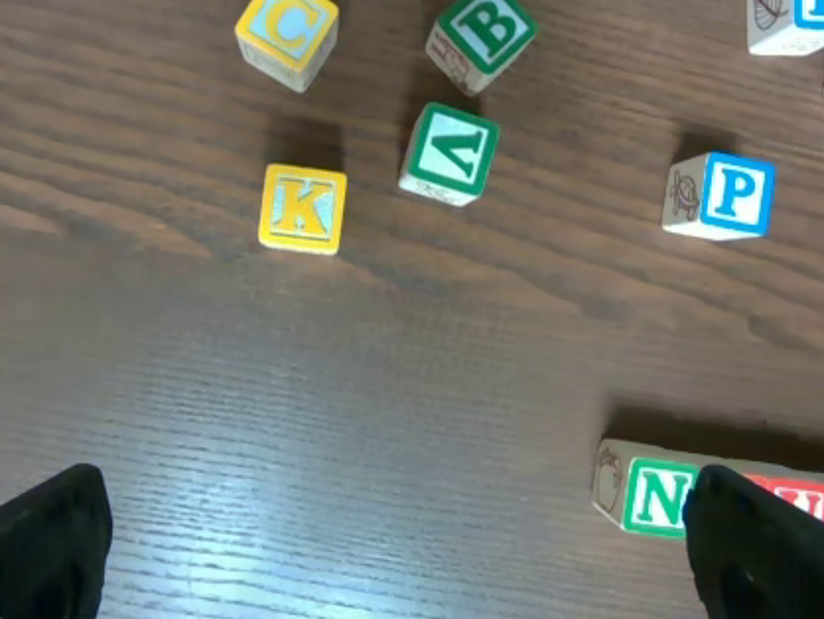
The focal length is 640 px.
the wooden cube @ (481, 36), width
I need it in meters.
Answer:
0.039 meters
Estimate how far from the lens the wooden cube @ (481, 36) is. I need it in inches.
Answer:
9.8 inches
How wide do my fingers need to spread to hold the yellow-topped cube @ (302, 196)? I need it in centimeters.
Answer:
2.9 centimeters
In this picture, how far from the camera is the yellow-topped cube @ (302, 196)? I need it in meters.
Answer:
0.240 meters
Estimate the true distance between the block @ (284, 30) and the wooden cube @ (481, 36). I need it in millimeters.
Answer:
76 millimeters
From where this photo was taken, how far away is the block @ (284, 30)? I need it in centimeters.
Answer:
24.1 centimeters
